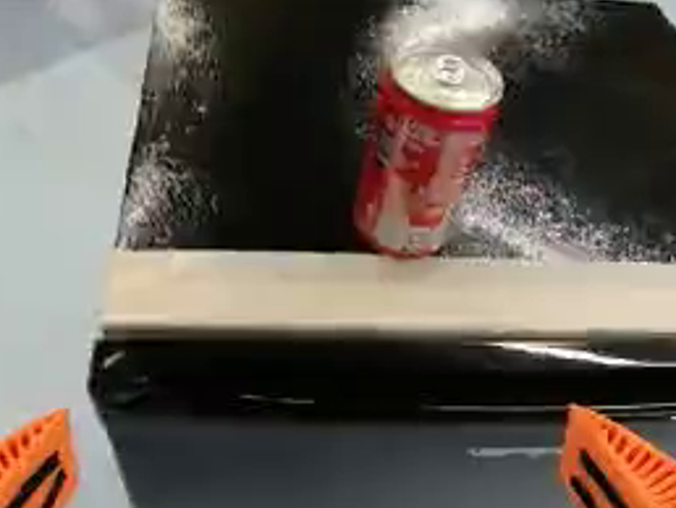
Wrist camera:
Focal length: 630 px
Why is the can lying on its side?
The can isn't on its side; it's standing upright.

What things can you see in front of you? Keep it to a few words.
Drink can, pale strip, black surface, white specks, orange gripper fingers

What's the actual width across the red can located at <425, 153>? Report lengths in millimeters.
About 55mm.

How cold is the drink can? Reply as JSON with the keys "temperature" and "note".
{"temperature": null, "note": "I can't tell the can's temperature from a photo."}

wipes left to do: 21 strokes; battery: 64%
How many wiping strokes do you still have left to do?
I have 21 strokes left to do.

